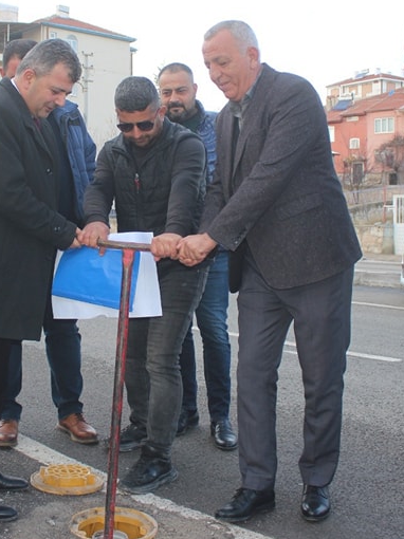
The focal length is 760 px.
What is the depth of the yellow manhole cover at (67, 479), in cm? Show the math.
Endpoints: (29, 479), (103, 479)
Physical size ≈ 36.8 cm
Size in the image = 103 - 29 = 74 px
Distance from the camera = focal length * physical size / size in the image = 760 * 36.8 / 74 = 377.9 cm
